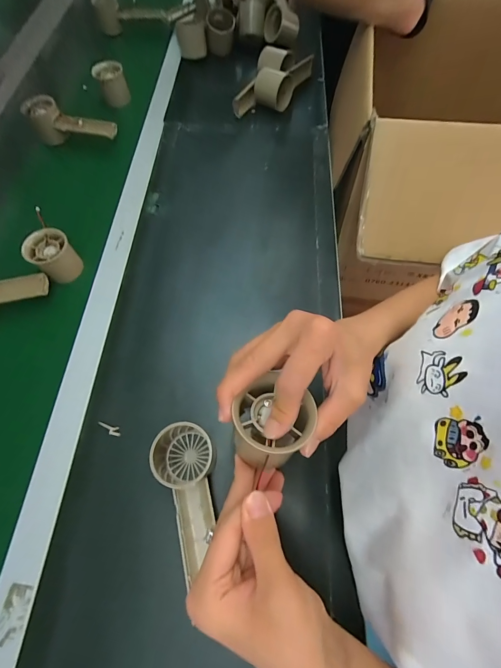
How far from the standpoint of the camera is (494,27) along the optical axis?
52.3 cm

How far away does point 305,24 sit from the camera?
1.986ft

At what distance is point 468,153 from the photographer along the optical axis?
399mm

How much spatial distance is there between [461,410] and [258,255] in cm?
35.2

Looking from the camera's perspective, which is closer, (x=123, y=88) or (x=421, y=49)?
(x=421, y=49)

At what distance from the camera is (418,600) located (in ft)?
0.543

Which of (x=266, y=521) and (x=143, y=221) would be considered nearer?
(x=266, y=521)

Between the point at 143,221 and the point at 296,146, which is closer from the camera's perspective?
the point at 143,221

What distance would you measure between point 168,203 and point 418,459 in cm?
47.9

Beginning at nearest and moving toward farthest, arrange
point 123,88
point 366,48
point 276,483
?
point 276,483
point 366,48
point 123,88

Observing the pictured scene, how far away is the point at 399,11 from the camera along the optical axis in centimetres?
45.8

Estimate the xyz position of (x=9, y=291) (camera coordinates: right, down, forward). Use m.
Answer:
(-0.310, -0.055, 0.397)

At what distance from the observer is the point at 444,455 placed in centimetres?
18.0

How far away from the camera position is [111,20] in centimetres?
70.5

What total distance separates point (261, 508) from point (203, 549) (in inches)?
5.39

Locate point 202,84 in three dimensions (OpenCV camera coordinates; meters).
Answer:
(-0.101, -0.529, 0.654)

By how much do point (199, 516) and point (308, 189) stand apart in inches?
19.19

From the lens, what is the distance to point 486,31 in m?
0.526

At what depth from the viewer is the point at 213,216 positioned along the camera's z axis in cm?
49.2

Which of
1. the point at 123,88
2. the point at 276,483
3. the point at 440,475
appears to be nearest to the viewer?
the point at 440,475

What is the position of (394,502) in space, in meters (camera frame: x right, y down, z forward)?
(0.090, 0.106, 0.194)

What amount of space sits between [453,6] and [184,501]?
807 mm

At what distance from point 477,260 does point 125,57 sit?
94.9cm
